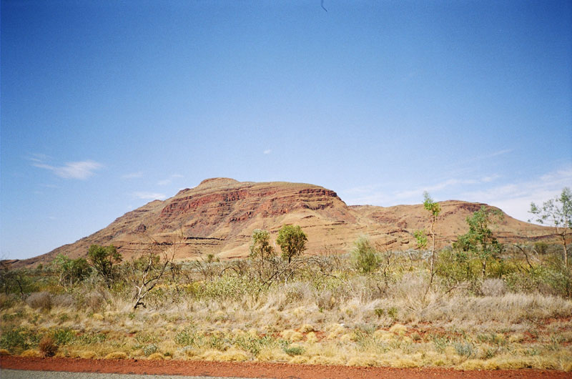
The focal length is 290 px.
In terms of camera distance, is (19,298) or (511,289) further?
(19,298)

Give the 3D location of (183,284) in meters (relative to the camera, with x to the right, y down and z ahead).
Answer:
(-5.38, 4.97, 15.25)

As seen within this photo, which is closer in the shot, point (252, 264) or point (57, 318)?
point (57, 318)

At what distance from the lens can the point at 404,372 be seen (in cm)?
523

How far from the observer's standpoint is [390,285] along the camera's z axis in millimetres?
11141

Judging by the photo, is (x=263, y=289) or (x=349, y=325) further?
(x=263, y=289)

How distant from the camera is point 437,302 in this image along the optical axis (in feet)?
31.6

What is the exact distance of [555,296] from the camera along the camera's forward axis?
31.2 feet

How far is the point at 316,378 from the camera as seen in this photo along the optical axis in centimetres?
503

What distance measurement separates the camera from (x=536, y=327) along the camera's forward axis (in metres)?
7.41

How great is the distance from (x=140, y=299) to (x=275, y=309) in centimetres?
606

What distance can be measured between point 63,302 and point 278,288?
1038 cm

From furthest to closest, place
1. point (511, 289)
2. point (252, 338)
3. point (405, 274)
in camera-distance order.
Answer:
1. point (405, 274)
2. point (511, 289)
3. point (252, 338)

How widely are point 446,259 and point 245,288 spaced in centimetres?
1157

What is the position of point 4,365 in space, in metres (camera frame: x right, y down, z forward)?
(-6.19, 3.86, 6.41)

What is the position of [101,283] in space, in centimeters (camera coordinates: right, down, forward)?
(-1010, 514, 1591)

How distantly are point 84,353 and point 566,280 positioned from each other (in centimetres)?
1423

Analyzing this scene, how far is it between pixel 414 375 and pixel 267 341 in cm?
337

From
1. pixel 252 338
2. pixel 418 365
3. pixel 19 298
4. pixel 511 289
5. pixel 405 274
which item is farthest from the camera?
pixel 19 298

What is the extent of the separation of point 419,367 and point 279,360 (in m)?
2.70

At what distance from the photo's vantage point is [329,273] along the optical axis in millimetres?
13531

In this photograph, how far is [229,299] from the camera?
1141cm

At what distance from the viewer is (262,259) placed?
13.8m
